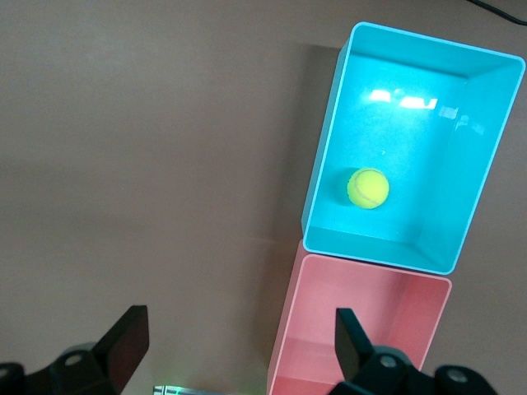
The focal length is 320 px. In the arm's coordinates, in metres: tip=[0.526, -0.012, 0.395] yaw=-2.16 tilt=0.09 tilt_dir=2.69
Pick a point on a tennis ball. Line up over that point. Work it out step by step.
Tennis ball: pixel (368, 187)
Going straight down, the gripper lands at: (254, 187)
Offset right in the picture ≈ 0.178 m
Offset up in the picture ≈ 0.009 m
Picture right, in the arm's axes = (cos(yaw), sin(yaw)) = (cos(-2.16), sin(-2.16)) = (-0.556, -0.831)
Picture up, in the arm's axes = (-sin(yaw), cos(yaw)) = (0.831, -0.556)
Move = offset right · picture right + offset up · picture up = 0.178 · (-0.556, -0.831) + 0.009 · (0.831, -0.556) = (-0.091, -0.153) m
New position = tip + move = (0.526, -0.012) + (-0.091, -0.153) = (0.435, -0.165) m
Distance to move = √((-0.091)² + (-0.153)²) = 0.178 m
Lined up before the move (within 0.02 m)? 0.178 ≥ 0.02, so no
